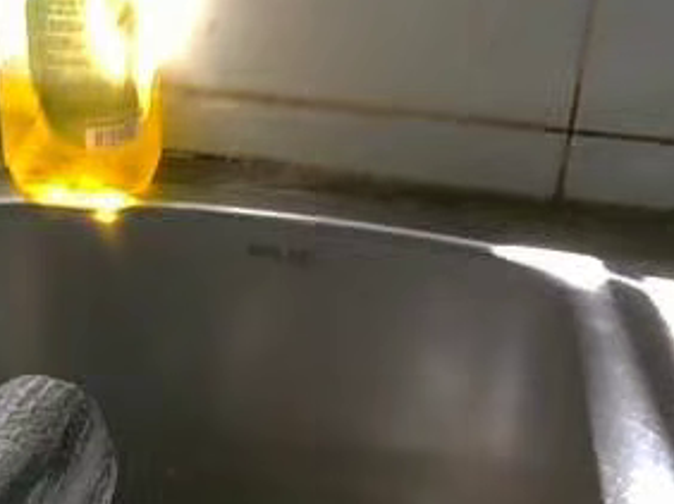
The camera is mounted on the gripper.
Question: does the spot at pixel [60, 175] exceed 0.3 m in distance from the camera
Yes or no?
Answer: yes

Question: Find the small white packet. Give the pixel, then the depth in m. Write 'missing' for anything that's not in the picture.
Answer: missing

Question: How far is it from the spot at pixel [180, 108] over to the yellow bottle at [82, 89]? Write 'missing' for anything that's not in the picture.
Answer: 0.078 m

